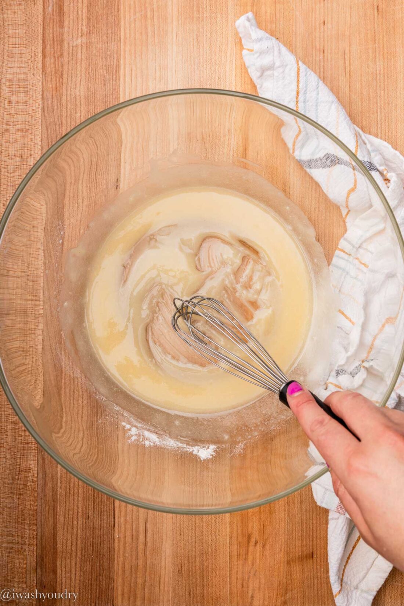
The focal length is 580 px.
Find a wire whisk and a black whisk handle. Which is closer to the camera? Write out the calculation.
Wire whisk: at (231, 345), depth ≈ 47.6 cm
Black whisk handle: at (318, 402), depth ≈ 36.2 cm
Compare the depths: 36.2 < 47.6
Answer: black whisk handle
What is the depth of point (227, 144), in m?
0.445
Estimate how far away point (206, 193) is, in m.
0.471
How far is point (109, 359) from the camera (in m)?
0.466
